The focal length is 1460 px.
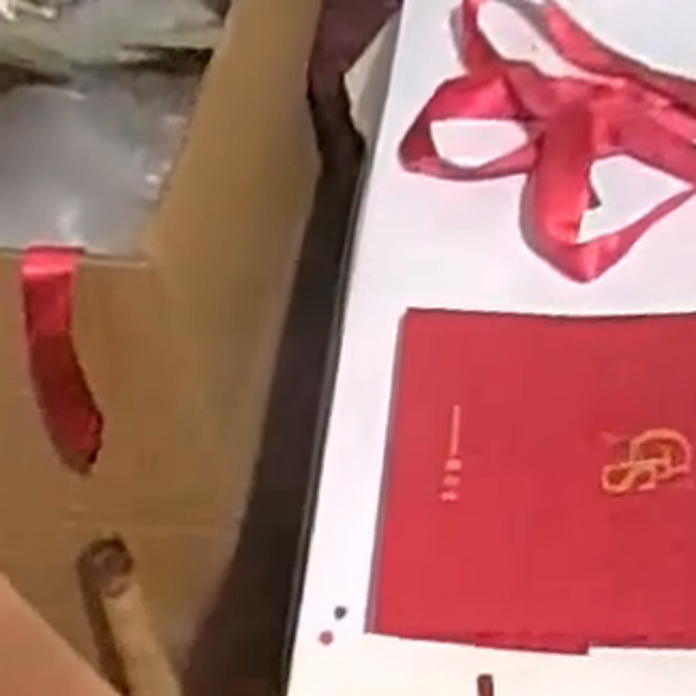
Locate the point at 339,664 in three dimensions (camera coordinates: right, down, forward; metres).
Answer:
(-0.003, 0.104, 0.470)

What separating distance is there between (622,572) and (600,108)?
0.227 meters

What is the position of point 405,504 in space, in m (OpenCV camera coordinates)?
(0.020, 0.054, 0.501)

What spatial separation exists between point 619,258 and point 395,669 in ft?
0.636

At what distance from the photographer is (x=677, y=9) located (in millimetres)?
684

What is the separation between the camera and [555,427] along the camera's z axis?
511mm

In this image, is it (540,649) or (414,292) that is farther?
(414,292)

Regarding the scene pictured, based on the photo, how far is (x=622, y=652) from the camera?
463 mm

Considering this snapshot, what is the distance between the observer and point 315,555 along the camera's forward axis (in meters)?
0.488

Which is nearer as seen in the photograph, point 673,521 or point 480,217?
point 673,521

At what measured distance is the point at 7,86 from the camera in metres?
0.852

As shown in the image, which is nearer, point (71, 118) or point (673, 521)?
point (673, 521)

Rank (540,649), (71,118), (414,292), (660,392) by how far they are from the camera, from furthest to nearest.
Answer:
(71,118), (414,292), (660,392), (540,649)

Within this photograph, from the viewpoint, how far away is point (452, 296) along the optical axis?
56.1 centimetres

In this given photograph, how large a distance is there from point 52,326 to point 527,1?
0.258 meters

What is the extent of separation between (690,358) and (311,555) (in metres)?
0.154

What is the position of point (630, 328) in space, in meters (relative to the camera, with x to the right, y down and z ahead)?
(0.105, -0.007, 0.539)

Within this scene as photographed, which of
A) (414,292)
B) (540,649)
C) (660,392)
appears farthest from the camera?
(414,292)

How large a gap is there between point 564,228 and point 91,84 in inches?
13.84

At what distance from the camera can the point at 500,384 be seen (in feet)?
1.730

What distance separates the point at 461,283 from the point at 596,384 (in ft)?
0.245

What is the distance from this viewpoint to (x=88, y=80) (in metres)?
0.824

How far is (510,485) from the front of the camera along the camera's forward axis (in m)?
0.500
